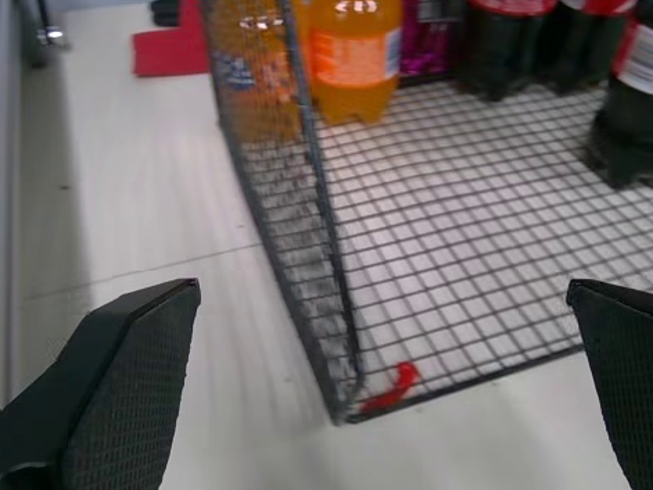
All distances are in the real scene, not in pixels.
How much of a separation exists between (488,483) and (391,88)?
0.883 feet

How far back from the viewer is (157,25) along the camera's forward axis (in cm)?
51.5

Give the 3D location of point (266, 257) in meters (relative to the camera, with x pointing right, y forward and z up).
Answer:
(-0.033, 0.304, -0.007)

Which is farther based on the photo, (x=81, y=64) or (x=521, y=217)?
(x=81, y=64)

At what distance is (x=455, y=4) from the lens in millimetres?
414

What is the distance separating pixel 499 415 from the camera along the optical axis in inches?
9.21

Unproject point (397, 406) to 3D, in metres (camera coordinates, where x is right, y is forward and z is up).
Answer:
(0.031, 0.238, -0.070)

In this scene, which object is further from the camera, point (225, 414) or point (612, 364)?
point (225, 414)

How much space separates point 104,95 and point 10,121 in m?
0.160

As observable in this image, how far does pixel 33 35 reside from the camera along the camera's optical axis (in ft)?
1.456

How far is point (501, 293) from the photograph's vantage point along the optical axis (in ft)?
0.928

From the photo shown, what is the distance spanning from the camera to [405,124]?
402 mm

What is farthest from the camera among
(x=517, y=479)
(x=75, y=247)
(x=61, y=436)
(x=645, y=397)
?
(x=75, y=247)

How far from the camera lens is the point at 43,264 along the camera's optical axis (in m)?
0.304

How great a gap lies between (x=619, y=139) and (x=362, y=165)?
15.7 centimetres

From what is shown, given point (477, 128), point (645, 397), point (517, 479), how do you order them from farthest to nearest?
point (477, 128)
point (517, 479)
point (645, 397)

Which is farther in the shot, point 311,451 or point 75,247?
point 75,247

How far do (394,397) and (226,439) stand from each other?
7.4cm

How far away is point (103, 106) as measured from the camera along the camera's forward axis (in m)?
0.423

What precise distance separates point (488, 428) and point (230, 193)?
20.5 centimetres

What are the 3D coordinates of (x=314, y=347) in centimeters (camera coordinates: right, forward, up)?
(-0.5, 24.4, -4.6)

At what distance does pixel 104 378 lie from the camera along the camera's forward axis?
0.066 meters

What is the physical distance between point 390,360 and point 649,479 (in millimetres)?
180
